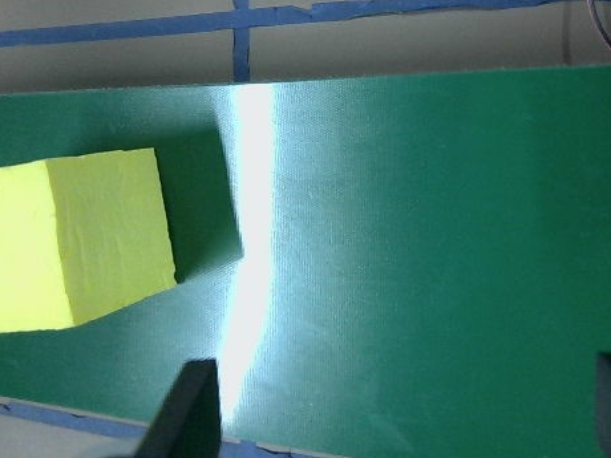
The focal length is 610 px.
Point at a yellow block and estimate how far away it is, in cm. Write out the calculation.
Position in the image: (56, 258)
Edges: (40, 160), (71, 326)
Span in pixels = √((71 − 40)² + (326 − 160)²) = 169 px
Actual span ≈ 6.2 cm
Depth = focal length × actual span / span in pixels = 610 × 6.2 / 169 = 22.4 cm
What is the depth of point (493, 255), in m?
0.23
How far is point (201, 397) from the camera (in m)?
0.13
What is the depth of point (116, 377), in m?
0.28
